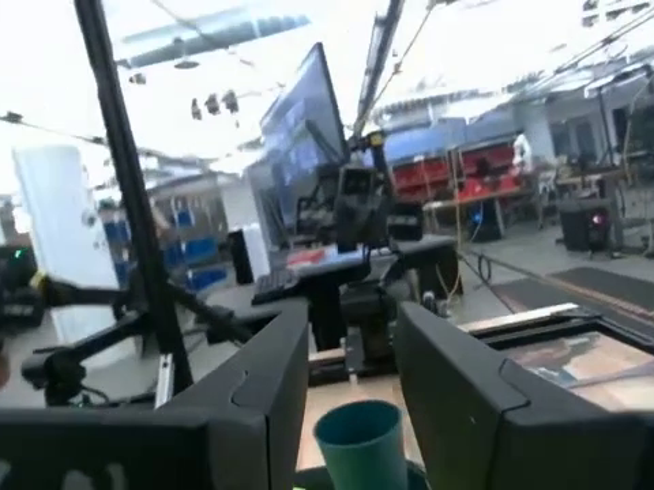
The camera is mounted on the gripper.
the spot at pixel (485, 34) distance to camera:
436cm.
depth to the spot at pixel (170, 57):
433cm.
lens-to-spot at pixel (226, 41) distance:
426cm.
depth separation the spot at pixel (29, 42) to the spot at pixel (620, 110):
57cm.
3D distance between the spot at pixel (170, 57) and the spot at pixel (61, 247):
214cm.
